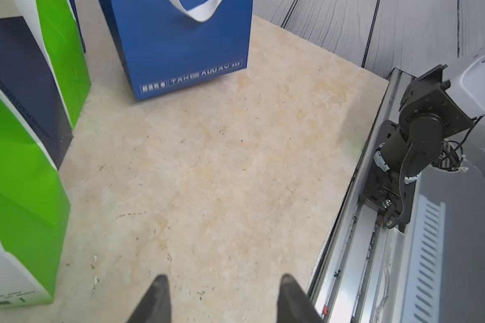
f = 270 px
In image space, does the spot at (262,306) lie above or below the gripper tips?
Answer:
below
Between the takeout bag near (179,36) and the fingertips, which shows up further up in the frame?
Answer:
the takeout bag near (179,36)
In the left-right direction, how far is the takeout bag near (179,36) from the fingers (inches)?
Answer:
1.9 in to the left
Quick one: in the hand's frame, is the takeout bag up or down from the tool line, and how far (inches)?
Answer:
0.8 in up
